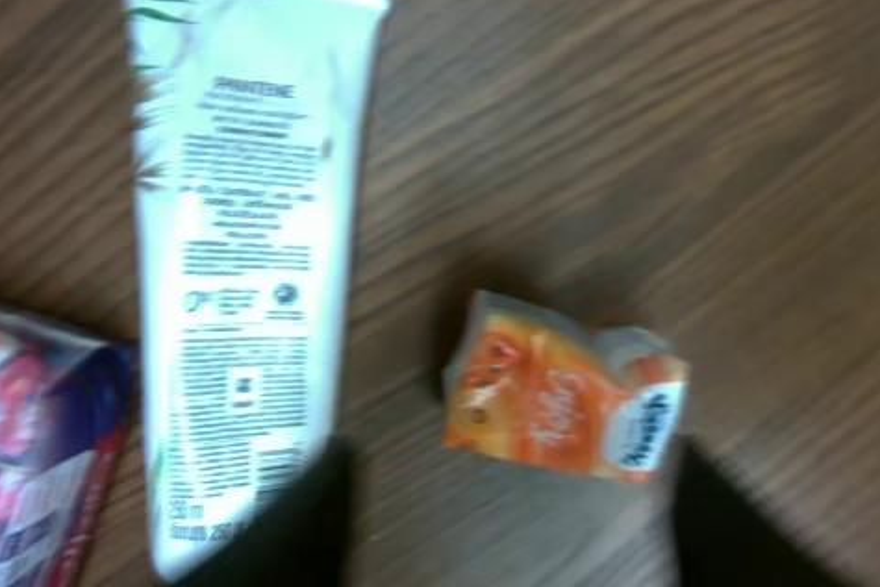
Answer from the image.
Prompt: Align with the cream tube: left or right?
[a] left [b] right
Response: a

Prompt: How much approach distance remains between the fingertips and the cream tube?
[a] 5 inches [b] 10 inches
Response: a

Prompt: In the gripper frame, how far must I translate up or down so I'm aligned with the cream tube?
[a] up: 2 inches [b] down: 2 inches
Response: a

